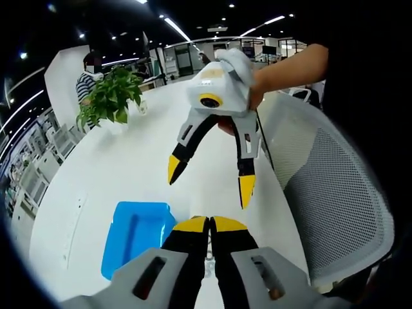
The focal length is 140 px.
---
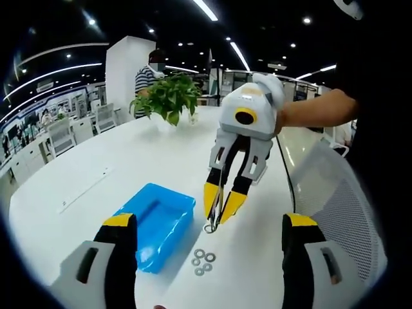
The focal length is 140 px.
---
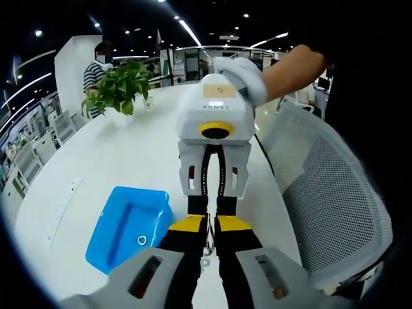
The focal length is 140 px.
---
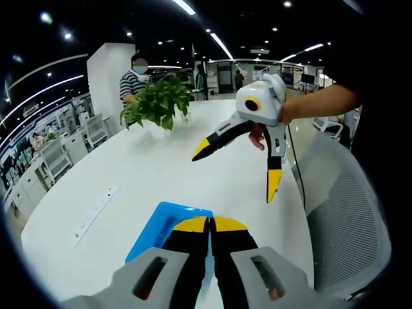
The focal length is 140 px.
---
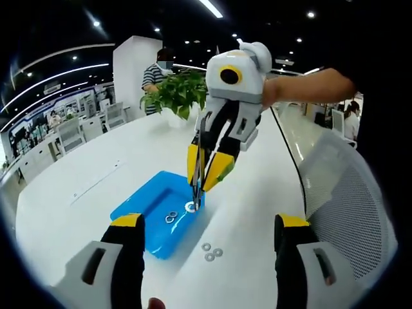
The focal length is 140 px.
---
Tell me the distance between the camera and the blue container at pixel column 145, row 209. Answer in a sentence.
The depth of the blue container at pixel column 145, row 209 is 25.3 cm.

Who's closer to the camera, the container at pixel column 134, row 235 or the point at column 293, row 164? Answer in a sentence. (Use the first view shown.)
Weighing the container at pixel column 134, row 235 against the point at column 293, row 164 for camera distance, the nearer is the container at pixel column 134, row 235.

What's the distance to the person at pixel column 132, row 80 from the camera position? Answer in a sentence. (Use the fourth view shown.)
From where the picture was taken, the person at pixel column 132, row 80 is about 112.0 cm away.

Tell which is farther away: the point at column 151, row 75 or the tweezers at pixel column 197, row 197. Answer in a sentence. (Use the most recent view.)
In terms of distance to the camera, between the point at column 151, row 75 and the tweezers at pixel column 197, row 197 the larger belongs to the point at column 151, row 75.

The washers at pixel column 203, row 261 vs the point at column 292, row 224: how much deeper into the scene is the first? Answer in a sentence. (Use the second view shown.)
Depth-wise, the washers at pixel column 203, row 261 exceeds the point at column 292, row 224 by 10.3 cm.

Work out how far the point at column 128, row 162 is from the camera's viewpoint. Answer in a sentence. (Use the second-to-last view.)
The distance from the camera to the point at column 128, row 162 comes out to 53.7 cm.

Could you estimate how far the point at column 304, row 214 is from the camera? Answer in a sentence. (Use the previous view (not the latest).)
The distance between the lens and the point at column 304, row 214 is 25.2 cm.

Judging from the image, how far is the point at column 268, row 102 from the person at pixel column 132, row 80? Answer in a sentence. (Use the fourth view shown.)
The segment joining the point at column 268, row 102 and the person at pixel column 132, row 80 has a length of 149.3 cm.

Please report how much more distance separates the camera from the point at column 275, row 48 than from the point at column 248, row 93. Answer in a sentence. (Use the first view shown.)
The additional distance from the camera to the point at column 275, row 48, beyond the point at column 248, row 93, is 342.7 cm.

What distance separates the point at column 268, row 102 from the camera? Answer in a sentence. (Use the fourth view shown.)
The image puts the point at column 268, row 102 at a depth of 17.9 cm.

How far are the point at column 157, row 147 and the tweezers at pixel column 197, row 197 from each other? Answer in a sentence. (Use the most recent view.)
The straight-line distance between the point at column 157, row 147 and the tweezers at pixel column 197, row 197 is 44.5 cm.

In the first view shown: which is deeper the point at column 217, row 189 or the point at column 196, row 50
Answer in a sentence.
Between the point at column 217, row 189 and the point at column 196, row 50, the one lying at greater depth is the point at column 196, row 50.

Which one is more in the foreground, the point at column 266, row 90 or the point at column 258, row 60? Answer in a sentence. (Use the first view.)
The nearer to the camera, of the point at column 266, row 90 and the point at column 258, row 60, is the point at column 266, row 90.

